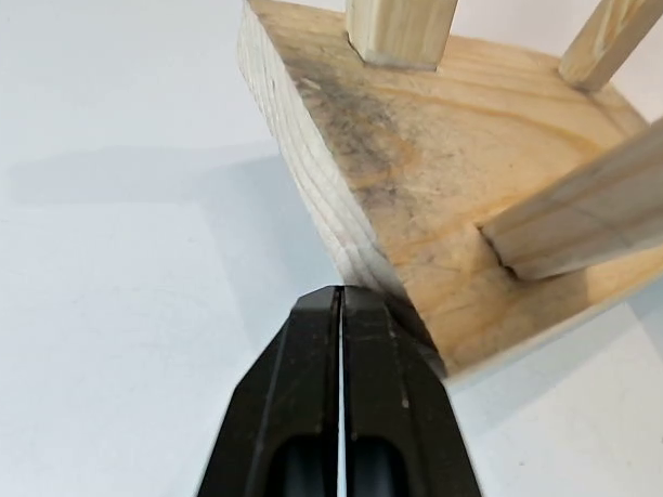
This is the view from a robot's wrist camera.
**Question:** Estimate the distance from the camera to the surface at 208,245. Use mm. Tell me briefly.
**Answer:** Looks like 141 millimeters.

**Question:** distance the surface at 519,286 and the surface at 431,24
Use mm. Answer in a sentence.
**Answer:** The distance is about 95 millimeters.

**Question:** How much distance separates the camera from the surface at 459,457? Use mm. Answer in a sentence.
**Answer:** The depth is 50 millimeters.

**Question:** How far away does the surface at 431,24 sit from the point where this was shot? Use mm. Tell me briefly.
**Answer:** 120 millimeters, roughly.

